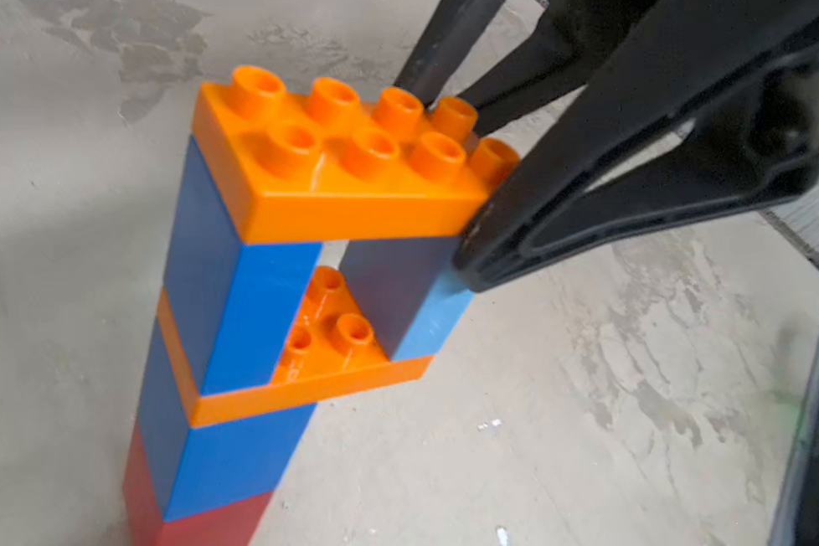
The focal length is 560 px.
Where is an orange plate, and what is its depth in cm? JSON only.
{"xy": [319, 171], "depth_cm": 9.3}
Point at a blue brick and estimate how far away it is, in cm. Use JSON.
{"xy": [235, 290], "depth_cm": 9.4}
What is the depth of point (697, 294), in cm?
42.8
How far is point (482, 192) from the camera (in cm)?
10.8
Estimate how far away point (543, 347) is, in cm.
31.8
